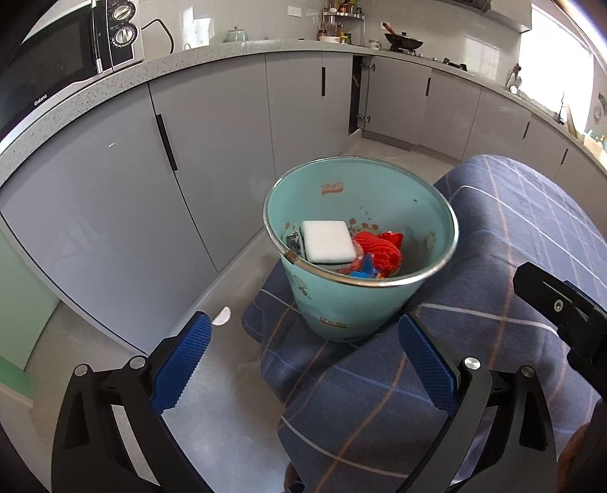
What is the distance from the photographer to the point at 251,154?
0.711 meters

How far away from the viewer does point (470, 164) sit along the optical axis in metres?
0.301

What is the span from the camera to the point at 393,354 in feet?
0.680

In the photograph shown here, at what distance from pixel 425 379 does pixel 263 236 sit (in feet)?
3.165

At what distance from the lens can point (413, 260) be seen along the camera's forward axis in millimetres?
317

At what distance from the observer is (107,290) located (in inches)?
16.16

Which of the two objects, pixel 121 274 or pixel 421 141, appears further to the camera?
pixel 421 141

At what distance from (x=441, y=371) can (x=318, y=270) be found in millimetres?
136

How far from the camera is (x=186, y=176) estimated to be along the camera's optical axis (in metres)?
0.523

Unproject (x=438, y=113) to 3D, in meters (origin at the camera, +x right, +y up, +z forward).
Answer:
(0.985, 0.993, 1.286)

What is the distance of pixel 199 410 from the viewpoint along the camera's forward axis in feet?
1.829

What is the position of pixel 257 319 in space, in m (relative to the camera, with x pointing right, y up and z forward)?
(-0.102, -0.153, 0.491)

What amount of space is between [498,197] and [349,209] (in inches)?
9.61

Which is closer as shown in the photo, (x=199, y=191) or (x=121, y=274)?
(x=121, y=274)

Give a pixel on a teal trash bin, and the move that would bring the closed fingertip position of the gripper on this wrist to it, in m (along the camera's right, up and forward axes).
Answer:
[342, 303], offset (0.039, -0.019, 0.097)

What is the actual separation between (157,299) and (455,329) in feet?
2.304

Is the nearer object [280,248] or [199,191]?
[280,248]

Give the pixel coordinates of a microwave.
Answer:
(57, 64)

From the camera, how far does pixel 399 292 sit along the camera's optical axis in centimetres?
20.0

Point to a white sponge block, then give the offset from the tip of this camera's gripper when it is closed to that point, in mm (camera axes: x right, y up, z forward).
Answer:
(328, 241), offset (29, 45, 136)

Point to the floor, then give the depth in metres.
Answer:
(243,398), 0.597 metres
